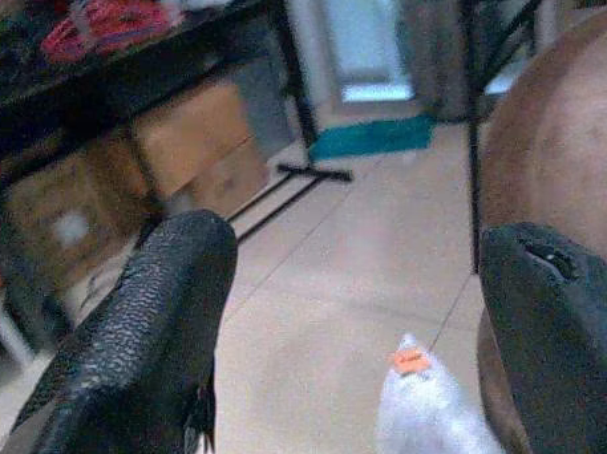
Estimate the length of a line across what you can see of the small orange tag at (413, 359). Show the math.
Actual size: about 4.5 cm
Edges: (392, 365), (425, 357)
Size in the image = sqrt((425 - 392)^2 + (365 - 357)^2) = 34 px
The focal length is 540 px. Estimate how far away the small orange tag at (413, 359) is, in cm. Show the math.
Distance = focal length * actual size / size in the image = 540 * 4.5 / 34 = 71.5 cm
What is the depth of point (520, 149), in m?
0.702
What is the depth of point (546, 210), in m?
0.701
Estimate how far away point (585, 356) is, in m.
0.065
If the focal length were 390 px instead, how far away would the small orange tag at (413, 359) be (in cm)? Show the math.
Distance = focal length * actual size / size in the image = 390 * 4.5 / 34 = 51.6 cm
